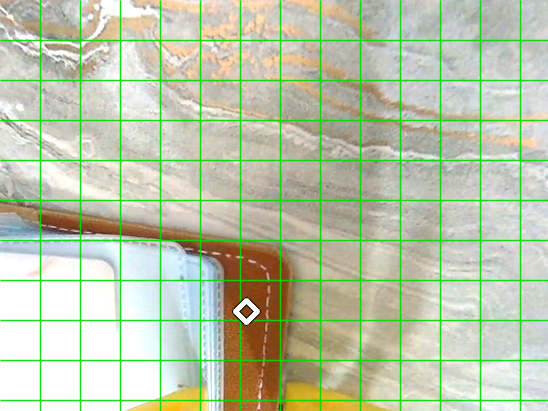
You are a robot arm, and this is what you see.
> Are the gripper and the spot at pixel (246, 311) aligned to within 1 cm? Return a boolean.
false
